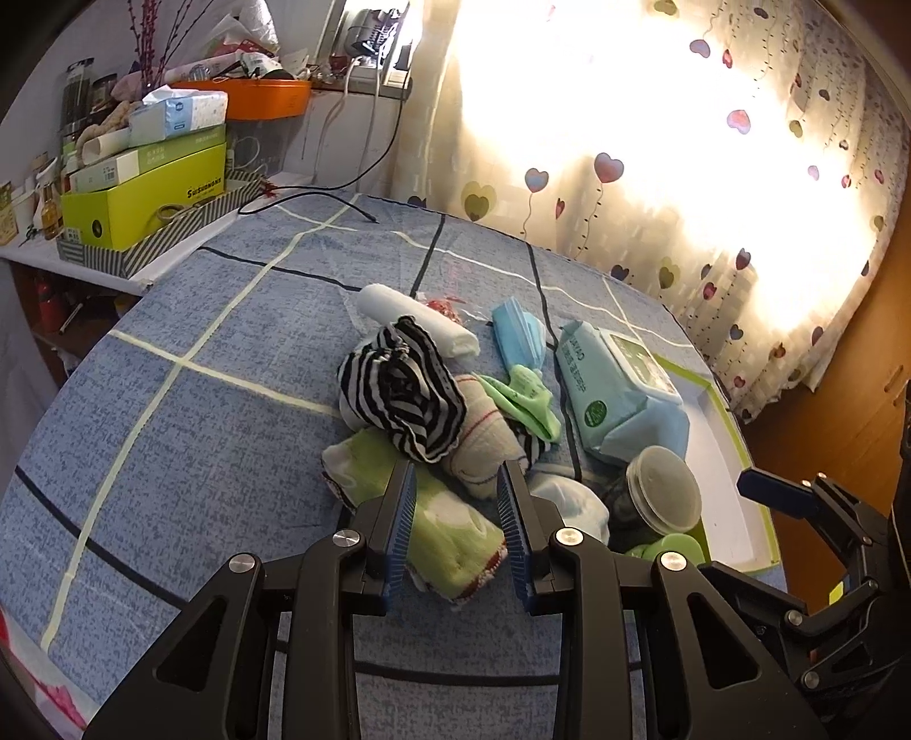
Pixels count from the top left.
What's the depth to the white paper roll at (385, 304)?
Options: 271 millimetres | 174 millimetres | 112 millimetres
271 millimetres
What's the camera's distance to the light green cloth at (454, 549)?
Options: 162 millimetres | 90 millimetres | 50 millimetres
162 millimetres
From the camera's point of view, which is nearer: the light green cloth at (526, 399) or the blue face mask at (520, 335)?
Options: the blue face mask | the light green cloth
the light green cloth
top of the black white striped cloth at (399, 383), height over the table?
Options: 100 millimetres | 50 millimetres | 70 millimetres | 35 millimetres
70 millimetres
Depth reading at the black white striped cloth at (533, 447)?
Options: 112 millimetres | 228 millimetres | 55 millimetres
228 millimetres
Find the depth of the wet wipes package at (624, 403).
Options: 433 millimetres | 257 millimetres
257 millimetres
